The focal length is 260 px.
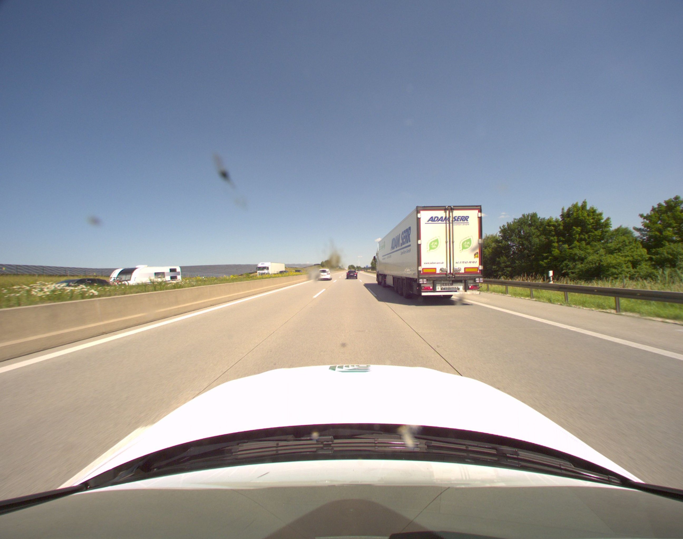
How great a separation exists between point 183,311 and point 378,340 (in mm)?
7884

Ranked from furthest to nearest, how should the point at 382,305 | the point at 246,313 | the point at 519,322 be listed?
the point at 382,305 > the point at 246,313 > the point at 519,322

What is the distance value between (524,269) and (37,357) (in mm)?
48824

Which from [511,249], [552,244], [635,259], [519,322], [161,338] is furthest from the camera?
[511,249]

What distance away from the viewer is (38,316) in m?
5.19

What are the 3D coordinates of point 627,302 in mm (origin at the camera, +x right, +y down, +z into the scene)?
(10086, 1213, 9171)

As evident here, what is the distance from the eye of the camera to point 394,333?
19.8 ft

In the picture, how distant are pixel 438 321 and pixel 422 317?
2.23 feet

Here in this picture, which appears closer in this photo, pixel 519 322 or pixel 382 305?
pixel 519 322

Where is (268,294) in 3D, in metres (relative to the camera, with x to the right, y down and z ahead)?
(-5.05, 1.70, 16.64)

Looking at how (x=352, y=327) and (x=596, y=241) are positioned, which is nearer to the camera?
(x=352, y=327)

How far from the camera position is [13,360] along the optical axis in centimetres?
458

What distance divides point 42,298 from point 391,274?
1485 cm

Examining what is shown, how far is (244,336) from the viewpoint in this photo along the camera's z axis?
19.3 feet

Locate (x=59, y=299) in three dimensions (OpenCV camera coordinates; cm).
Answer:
(-695, 76, 618)

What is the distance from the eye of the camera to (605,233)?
33.4m

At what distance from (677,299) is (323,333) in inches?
378

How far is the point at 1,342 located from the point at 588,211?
5016cm

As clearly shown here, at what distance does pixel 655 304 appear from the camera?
8.21m

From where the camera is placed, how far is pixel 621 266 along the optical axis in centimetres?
2558

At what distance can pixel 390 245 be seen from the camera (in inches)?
662

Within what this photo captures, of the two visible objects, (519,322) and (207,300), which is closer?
(519,322)

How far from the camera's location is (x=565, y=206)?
35774 mm
